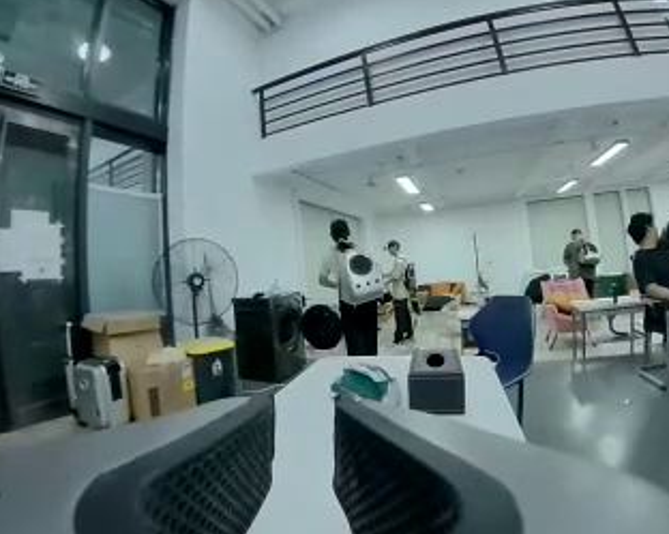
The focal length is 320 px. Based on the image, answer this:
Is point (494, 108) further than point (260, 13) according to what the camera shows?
No

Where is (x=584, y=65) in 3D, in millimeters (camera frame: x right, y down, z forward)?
(2510, -1907, 2426)

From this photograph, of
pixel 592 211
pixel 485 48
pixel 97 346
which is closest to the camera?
pixel 97 346

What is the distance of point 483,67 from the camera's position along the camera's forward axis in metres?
3.014

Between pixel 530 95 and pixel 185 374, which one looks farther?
pixel 530 95

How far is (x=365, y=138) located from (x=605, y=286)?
5.702m

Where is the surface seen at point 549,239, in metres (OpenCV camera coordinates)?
(4.809, -0.548, 6.552)

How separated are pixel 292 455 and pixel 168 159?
3.387m

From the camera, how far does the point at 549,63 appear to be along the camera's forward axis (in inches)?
105.55

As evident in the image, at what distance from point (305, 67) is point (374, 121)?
1.419m

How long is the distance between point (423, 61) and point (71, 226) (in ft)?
13.014

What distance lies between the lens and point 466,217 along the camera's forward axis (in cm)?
668.8

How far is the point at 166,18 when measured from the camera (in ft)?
9.876

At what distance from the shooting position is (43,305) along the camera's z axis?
1.962 metres

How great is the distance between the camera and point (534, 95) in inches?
105.24

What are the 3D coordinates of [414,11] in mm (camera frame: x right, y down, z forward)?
(1046, -3081, 3233)

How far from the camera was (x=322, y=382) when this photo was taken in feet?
3.148

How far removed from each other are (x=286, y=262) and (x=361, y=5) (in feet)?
12.367

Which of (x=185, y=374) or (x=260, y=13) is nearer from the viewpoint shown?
(x=185, y=374)

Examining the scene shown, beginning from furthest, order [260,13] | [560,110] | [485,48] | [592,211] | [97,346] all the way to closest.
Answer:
[592,211] → [260,13] → [485,48] → [560,110] → [97,346]

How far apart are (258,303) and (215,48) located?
126.64 inches

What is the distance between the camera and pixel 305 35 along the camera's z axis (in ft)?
12.673

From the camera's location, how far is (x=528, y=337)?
1636 millimetres
